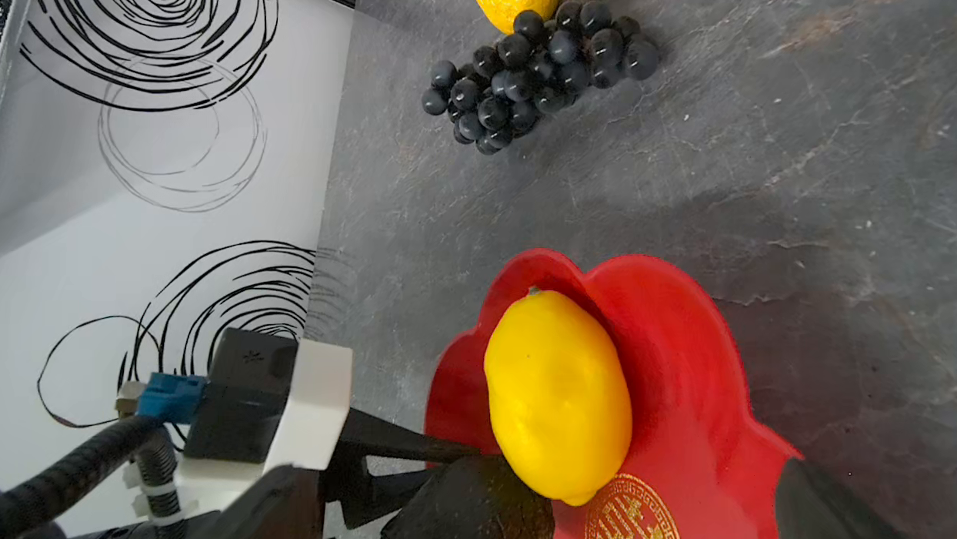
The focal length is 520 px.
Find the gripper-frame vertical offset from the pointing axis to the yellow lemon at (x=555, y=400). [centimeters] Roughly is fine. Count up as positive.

-7

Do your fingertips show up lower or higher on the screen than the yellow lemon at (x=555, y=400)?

Lower

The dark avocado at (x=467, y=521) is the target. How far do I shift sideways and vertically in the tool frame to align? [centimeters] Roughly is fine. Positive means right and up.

-3, -13

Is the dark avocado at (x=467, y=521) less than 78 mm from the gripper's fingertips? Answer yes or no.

No

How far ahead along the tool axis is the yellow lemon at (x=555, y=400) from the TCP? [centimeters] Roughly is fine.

9

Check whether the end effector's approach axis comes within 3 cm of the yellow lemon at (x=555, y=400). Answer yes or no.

No

